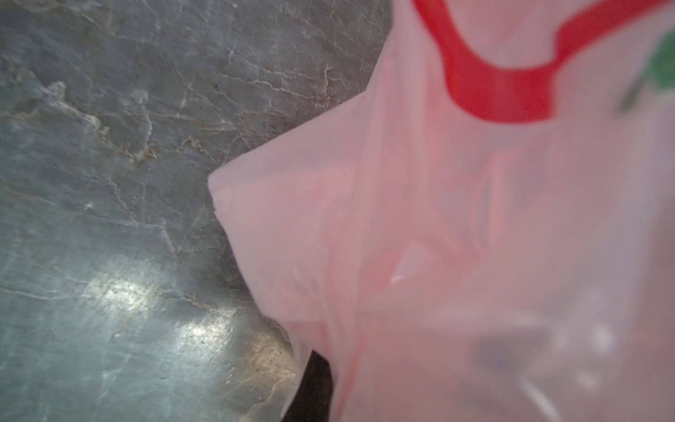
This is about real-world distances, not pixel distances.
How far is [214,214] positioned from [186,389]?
0.082 metres

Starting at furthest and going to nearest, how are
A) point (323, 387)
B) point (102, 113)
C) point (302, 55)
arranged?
point (302, 55) > point (102, 113) > point (323, 387)

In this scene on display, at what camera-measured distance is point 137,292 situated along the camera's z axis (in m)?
0.104

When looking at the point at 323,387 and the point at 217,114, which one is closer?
the point at 323,387

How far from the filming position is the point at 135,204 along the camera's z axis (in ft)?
0.331

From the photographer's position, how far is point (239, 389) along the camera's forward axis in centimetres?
12.7

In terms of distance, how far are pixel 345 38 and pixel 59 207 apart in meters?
0.150

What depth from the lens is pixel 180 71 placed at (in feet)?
0.339

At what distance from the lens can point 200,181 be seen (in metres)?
0.110

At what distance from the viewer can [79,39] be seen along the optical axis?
0.293 ft

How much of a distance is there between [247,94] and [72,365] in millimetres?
131

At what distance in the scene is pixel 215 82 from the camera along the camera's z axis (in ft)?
0.358

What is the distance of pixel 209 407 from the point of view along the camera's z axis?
0.397ft

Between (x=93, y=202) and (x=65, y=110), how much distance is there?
3.4 cm

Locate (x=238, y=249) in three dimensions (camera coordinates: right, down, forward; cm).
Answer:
(-4.8, 2.2, 11.6)

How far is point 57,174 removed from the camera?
0.090 meters

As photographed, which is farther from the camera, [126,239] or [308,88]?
[308,88]

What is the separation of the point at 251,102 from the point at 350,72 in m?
0.059

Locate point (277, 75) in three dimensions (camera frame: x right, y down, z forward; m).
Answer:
(-0.030, -0.060, 0.120)

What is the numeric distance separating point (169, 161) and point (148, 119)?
18 millimetres

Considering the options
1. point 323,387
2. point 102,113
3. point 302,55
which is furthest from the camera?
point 302,55

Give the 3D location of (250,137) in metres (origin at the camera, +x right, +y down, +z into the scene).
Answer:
(-0.042, -0.030, 0.118)

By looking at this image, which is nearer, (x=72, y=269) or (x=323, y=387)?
(x=323, y=387)
